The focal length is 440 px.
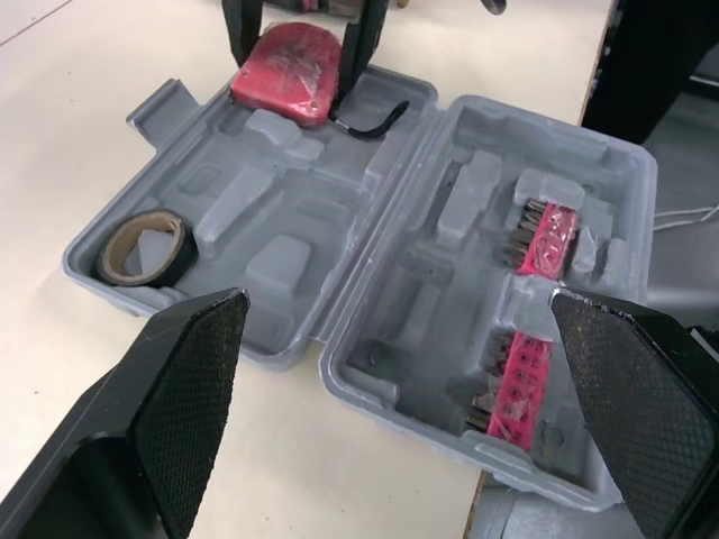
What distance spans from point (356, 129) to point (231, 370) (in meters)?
0.203

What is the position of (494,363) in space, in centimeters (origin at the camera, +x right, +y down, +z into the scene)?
(5.8, 4.1, 19.0)

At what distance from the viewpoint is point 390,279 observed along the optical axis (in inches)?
8.18

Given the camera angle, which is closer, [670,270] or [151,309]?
[151,309]

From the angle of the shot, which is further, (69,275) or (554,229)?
(554,229)

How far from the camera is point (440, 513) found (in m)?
0.165

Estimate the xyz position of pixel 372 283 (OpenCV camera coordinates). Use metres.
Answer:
(0.005, 0.006, 0.196)

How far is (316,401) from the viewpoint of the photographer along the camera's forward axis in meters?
0.184

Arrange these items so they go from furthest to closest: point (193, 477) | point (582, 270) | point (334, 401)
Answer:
point (582, 270) > point (334, 401) > point (193, 477)

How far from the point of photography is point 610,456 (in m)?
0.078

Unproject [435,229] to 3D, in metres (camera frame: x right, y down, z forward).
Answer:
(0.038, -0.020, 0.223)

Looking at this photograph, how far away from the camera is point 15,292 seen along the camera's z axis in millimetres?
204

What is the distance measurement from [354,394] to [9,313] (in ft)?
0.538

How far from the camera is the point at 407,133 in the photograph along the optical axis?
0.261 meters

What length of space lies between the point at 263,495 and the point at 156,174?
166 mm

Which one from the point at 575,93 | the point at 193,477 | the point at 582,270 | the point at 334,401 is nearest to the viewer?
the point at 193,477

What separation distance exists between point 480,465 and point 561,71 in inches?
11.21

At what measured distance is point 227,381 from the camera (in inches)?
3.46

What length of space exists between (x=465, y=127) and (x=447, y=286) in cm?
10.8

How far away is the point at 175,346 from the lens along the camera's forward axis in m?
0.068

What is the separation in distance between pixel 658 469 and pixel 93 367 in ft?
0.662

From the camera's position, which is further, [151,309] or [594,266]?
[594,266]

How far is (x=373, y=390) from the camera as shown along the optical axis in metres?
0.169
